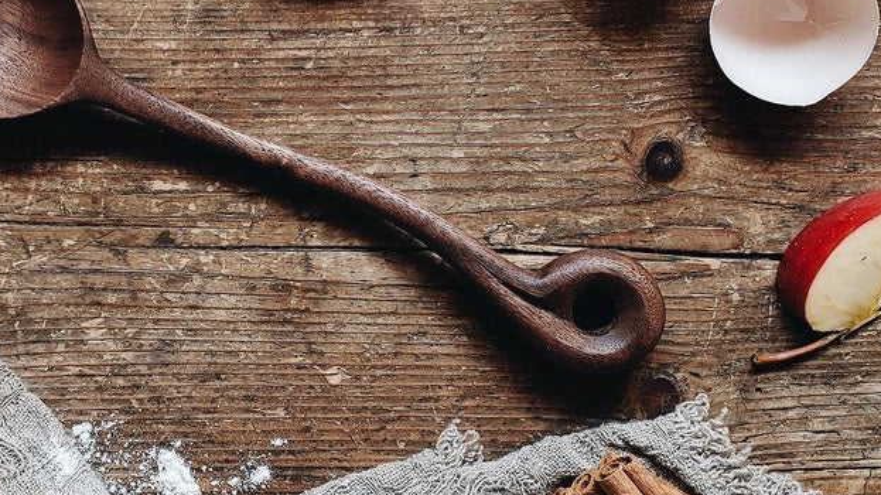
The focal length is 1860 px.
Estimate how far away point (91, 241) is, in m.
0.535
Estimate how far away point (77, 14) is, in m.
0.530
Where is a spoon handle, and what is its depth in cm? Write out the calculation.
Position in the image: (535, 300)
Edge pixels: (82, 70), (656, 338)
Size in pixels = sqrt((656 - 82)**2 + (338 - 70)**2) = 633 px
Real size ~ 17.8 cm
Distance from the camera = focal length * real size / size in pixels = 1860 * 17.8 / 633 = 52.3 cm
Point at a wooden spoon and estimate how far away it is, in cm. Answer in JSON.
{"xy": [51, 58], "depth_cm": 53.3}
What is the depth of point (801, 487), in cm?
53.3
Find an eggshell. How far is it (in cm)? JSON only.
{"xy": [794, 24], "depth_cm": 53.1}
